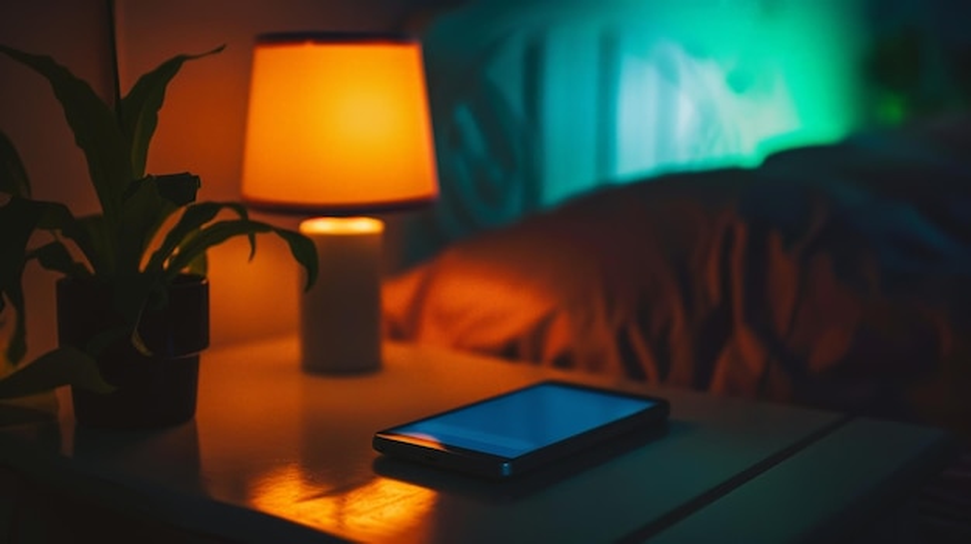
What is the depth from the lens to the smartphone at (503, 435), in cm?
87.4
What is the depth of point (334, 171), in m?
1.142
